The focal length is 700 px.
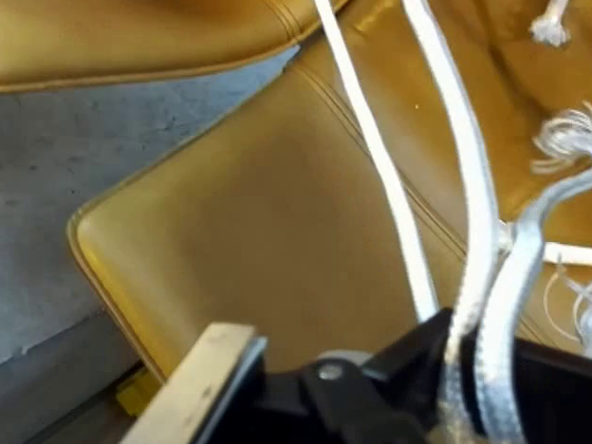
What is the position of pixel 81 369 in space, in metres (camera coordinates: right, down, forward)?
(-0.209, 0.145, 0.683)

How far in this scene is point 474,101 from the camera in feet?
1.746

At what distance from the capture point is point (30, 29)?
15.98 inches

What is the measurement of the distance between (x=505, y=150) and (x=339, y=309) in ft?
0.638

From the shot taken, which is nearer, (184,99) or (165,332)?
(165,332)

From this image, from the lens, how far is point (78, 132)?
2.477ft

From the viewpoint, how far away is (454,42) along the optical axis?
1.728 ft

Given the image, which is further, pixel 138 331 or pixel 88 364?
pixel 88 364

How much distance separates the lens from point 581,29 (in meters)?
0.490

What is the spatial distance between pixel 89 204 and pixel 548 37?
0.334 metres

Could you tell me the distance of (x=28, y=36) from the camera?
0.402m

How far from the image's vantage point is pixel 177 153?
43.6cm

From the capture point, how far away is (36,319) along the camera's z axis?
0.614 metres

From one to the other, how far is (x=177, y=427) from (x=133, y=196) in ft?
1.009

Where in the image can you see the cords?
[475,180]

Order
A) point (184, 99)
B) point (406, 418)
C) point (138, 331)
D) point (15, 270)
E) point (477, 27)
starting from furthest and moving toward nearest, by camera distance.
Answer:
point (184, 99) → point (15, 270) → point (477, 27) → point (138, 331) → point (406, 418)

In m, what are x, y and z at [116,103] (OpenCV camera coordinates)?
(-0.206, -0.135, 0.824)

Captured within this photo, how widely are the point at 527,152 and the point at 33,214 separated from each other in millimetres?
444
